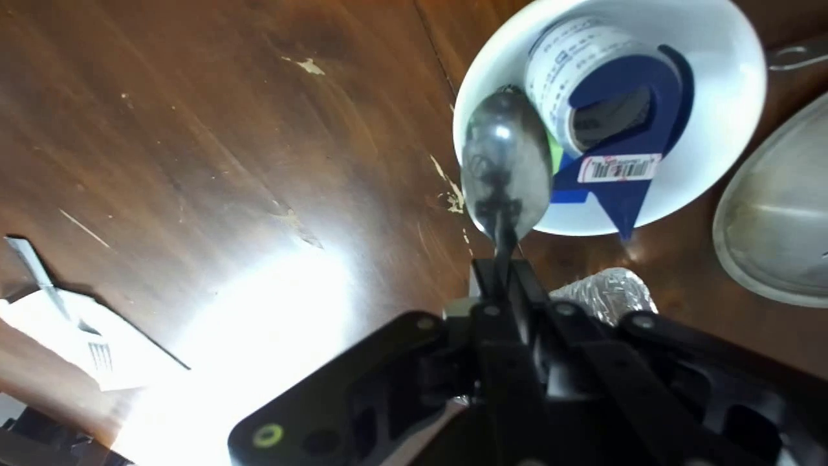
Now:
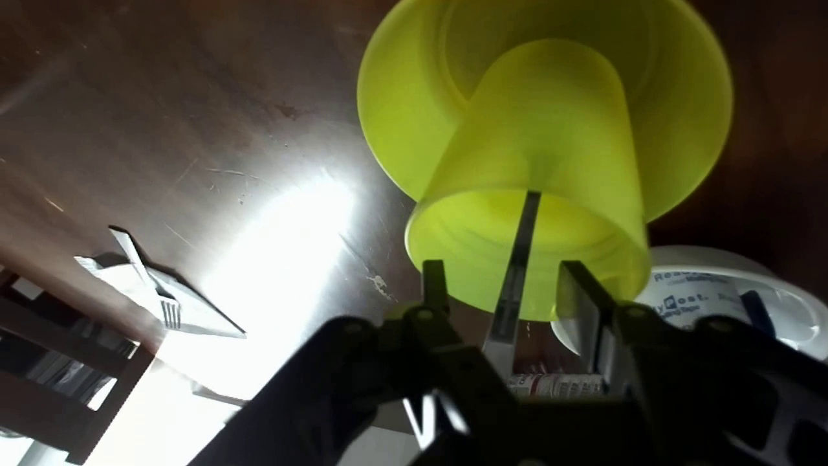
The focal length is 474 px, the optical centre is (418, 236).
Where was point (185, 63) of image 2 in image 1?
out of view
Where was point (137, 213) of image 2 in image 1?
[25, 200]
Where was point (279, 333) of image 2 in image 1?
[223, 354]
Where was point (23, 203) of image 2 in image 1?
out of view
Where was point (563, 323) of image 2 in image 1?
on the gripper
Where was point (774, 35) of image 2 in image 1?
out of view
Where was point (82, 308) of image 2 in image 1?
[14, 391]
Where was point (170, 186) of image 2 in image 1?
[44, 139]
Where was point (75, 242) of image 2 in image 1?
out of view
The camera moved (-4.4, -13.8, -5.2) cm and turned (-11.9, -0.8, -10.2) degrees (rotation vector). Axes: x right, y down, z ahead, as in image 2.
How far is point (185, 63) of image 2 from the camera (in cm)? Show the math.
In image 1: out of view, so can't triangulate
Depth ≈ 24.8 cm
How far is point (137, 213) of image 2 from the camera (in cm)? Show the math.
In image 1: (25, 200)
Lens distortion: small
Without the rotation = (25, 200) rotated by (11.9, 0.8, 10.2) degrees = (37, 26)
Disparity in y = 26 - 213 = -187 px
Pixels from centre = 26 - 236 = -210 px
Depth = (focal length · move down - pixels from centre · move ahead) / disparity = (474 · (-13.8) - (-210) · (-5.2)) / (-187) = (-6541.2 - 1092) / (-187) = -7633.2 / (-187) = 40.8 cm
